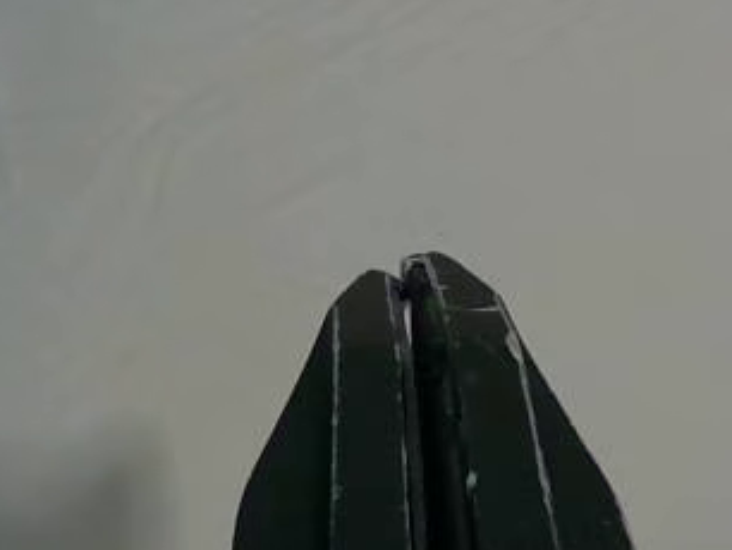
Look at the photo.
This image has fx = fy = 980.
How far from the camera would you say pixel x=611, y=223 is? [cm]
I'd estimate 31.4 centimeters.
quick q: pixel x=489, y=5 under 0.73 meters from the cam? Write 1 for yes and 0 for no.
1
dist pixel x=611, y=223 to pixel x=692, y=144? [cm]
I get 3.8 centimeters.
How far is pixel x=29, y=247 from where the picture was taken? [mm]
I'd estimate 345 millimeters.
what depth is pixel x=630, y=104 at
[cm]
Its depth is about 32.3 centimeters.
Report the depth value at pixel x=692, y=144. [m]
That's 0.317 meters.
